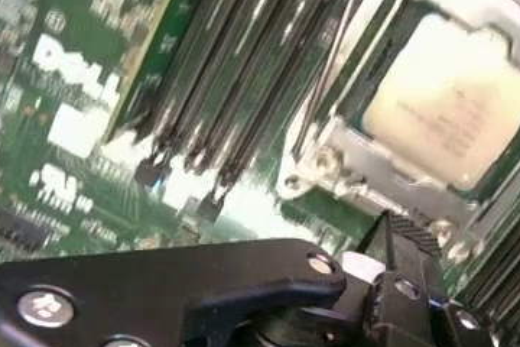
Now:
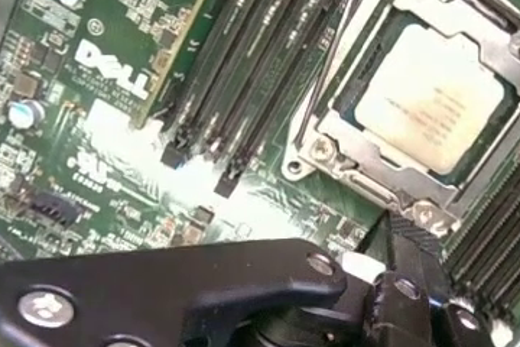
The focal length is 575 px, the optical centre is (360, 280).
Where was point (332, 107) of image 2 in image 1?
[336, 113]
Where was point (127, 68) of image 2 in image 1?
[95, 68]
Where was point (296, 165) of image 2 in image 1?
[294, 180]
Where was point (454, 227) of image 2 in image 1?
[476, 250]
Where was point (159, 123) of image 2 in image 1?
[131, 134]
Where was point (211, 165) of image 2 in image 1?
[195, 181]
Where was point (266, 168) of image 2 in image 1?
[259, 183]
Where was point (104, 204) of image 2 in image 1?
[75, 225]
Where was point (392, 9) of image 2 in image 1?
out of view
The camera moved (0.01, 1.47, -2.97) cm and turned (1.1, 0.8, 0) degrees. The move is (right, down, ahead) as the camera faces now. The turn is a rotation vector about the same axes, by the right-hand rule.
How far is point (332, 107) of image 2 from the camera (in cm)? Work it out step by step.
Match in image 1: (336, 113)
Lens distortion: small
With the camera's turn undone = (336, 113) rotated by (-1.1, -0.8, 0) degrees = (328, 125)
Parallax in y = 125 − 107 = 18 px
Pixels from centre = 125 − 280 = -155 px
Depth = (focal length × move down − pixels from centre × move ahead) / parallax = (575 × 1.47 − (-155) × (-2.97)) / 18 = (845.25 − 460.35) / 18 = 384.9 / 18 = 21.4 cm
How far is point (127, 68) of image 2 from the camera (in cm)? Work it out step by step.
Match in image 1: (95, 68)
Lens distortion: small
With the camera's turn undone = (95, 68) rotated by (-1.1, -0.8, 0) degrees = (87, 79)
Parallax in x = 87 − 127 = -40 px
Pixels from centre = 87 − 360 = -273 px
Depth = (focal length × move right − pixels from centre × move ahead) / parallax = (575 × 0.01 − (-273) × (-2.97)) / (-40) = (5.75 − 810.81) / (-40) = -805.06 / (-40) = 20.1 cm
